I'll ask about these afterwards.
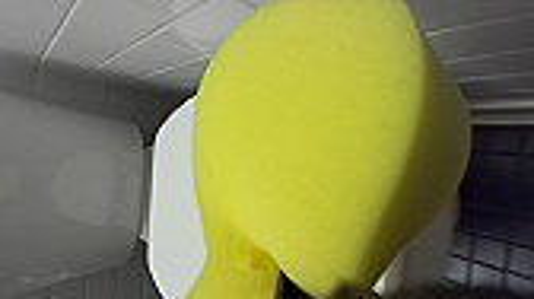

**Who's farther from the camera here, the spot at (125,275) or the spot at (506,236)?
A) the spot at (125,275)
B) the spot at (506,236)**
A

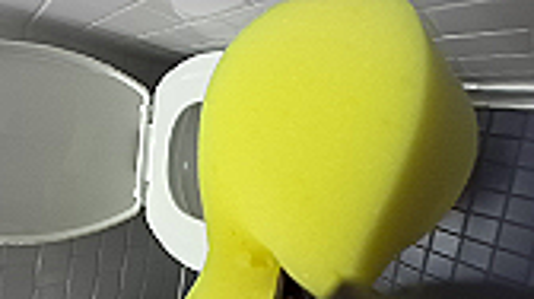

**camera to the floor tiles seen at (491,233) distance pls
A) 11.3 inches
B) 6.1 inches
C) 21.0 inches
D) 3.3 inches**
C

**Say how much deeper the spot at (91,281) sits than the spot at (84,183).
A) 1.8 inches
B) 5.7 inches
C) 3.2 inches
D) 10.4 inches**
D

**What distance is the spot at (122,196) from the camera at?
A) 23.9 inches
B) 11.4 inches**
A

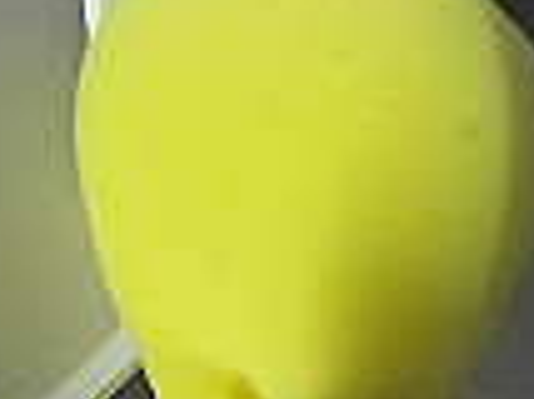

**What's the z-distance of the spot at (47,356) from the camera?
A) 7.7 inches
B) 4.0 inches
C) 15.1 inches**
A

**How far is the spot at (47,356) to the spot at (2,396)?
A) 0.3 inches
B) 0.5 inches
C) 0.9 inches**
C

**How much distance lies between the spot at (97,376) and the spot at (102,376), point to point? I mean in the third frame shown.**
0.1 inches.

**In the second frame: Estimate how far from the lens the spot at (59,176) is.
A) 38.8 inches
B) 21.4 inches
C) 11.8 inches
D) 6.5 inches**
B

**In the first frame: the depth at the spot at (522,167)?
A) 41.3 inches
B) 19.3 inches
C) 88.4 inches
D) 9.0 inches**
B

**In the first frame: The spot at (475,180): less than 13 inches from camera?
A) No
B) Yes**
A

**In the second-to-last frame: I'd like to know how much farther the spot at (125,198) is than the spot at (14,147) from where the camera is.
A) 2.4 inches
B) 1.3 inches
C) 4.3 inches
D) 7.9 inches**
C

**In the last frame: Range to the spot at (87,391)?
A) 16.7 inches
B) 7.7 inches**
B

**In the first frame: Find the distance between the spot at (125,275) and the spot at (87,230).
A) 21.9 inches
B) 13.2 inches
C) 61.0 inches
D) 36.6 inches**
B

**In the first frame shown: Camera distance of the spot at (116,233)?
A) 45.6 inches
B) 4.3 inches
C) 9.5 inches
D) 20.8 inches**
D

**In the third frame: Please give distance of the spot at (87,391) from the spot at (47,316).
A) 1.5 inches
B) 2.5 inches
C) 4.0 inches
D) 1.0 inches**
A

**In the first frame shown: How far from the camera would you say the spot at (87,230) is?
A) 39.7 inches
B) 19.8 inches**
B

